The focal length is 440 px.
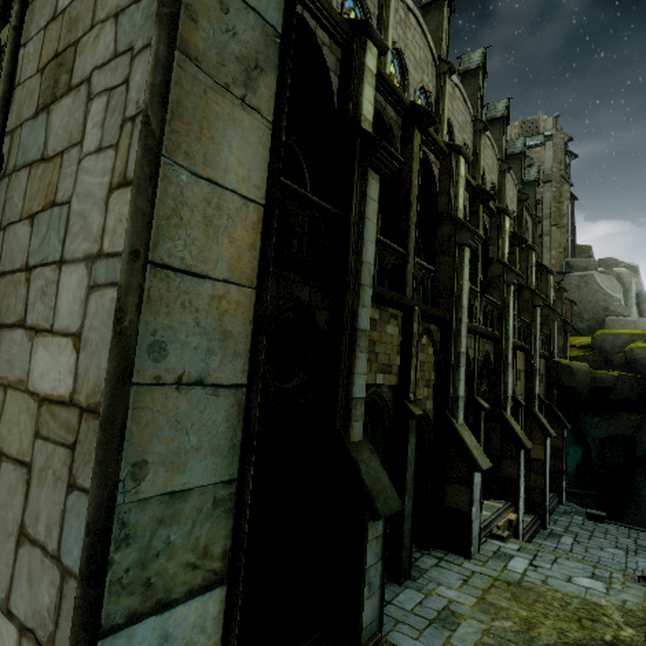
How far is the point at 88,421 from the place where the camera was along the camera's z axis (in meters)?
2.32

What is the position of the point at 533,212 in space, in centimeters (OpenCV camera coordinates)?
(1931, -1023, 4088)

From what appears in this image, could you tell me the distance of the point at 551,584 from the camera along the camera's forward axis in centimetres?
1134

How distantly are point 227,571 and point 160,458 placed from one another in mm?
902

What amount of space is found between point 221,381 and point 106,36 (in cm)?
244

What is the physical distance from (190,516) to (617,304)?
44395mm

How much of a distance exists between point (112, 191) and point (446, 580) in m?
11.8

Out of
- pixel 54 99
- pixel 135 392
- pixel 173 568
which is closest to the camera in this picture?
pixel 135 392

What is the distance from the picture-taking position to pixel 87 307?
8.18ft

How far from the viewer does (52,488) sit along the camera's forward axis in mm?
2447

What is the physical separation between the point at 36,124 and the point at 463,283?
12151 mm

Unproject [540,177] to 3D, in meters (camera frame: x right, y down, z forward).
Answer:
(21.67, -14.55, 44.33)

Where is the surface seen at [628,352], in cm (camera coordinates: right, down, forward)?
(2097, 197, 3117)

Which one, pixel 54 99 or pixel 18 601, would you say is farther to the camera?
pixel 54 99

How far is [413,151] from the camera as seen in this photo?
11646mm

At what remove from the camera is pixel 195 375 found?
2.40 meters

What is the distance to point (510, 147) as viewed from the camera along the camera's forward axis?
37.0 meters

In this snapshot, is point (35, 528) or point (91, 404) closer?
point (91, 404)

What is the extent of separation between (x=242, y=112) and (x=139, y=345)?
1.57m

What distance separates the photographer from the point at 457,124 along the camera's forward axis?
2415cm

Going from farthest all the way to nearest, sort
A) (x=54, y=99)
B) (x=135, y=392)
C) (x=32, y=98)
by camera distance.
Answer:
(x=32, y=98), (x=54, y=99), (x=135, y=392)

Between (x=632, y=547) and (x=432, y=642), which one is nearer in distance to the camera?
(x=432, y=642)

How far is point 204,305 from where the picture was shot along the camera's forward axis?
244cm
